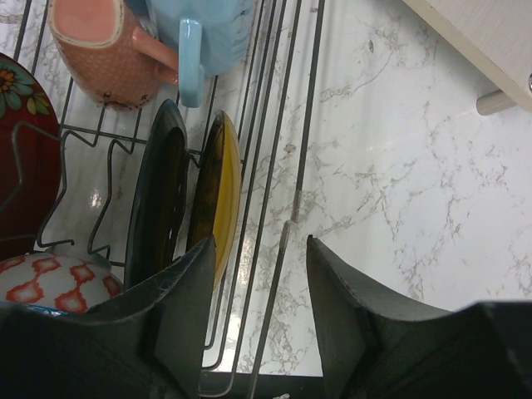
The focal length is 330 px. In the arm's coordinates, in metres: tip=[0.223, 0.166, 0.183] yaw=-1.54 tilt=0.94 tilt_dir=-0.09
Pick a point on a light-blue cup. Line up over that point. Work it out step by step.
Light-blue cup: pixel (208, 31)
Where the gripper would land: (232, 233)
Error right in the picture ≈ -0.026 m
Error up in the picture ≈ 0.143 m
Picture right, in the arm's axes = (cos(yaw), sin(yaw)) = (cos(-1.54), sin(-1.54)) = (0.031, -1.000)
Picture up, in the arm's axes = (-sin(yaw), cos(yaw)) = (1.000, 0.031)
Move = error right × picture right + error up × picture up = -0.026 × (0.031, -1.000) + 0.143 × (1.000, 0.031) = (0.142, 0.030) m
Target = tip + move = (0.223, 0.166) + (0.142, 0.030) = (0.365, 0.196) m
Length of the move = √(0.142² + 0.030²) = 0.145 m
Lined up before moving (within 0.02 m)? 0.145 ≥ 0.02, so no
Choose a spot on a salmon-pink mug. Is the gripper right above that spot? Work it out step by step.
Salmon-pink mug: pixel (115, 61)
Where the gripper would land: (232, 233)
Error right in the picture ≈ -0.085 m
Error up in the picture ≈ 0.117 m
Picture right, in the arm's axes = (cos(yaw), sin(yaw)) = (cos(-1.54), sin(-1.54)) = (0.031, -1.000)
Picture up, in the arm's axes = (-sin(yaw), cos(yaw)) = (1.000, 0.031)
Move = error right × picture right + error up × picture up = -0.085 × (0.031, -1.000) + 0.117 × (1.000, 0.031) = (0.114, 0.089) m
Target = tip + move = (0.223, 0.166) + (0.114, 0.089) = (0.337, 0.255) m
Length of the move = √(0.114² + 0.089²) = 0.145 m
Lined up (within 0.02 m)? 0.145 ≥ 0.02, so no
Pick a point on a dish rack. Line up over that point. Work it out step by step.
Dish rack: pixel (270, 14)
Where the gripper would land: (232, 233)
Error right in the picture ≈ 0.038 m
Error up in the picture ≈ 0.226 m
Picture right, in the arm's axes = (cos(yaw), sin(yaw)) = (cos(-1.54), sin(-1.54)) = (0.031, -1.000)
Picture up, in the arm's axes = (-sin(yaw), cos(yaw)) = (1.000, 0.031)
Move = error right × picture right + error up × picture up = 0.038 × (0.031, -1.000) + 0.226 × (1.000, 0.031) = (0.227, -0.031) m
Target = tip + move = (0.223, 0.166) + (0.227, -0.031) = (0.450, 0.135) m
Length of the move = √(0.227² + (-0.031)²) = 0.229 m
Lined up before moving (within 0.02 m)? 0.229 ≥ 0.02, so no
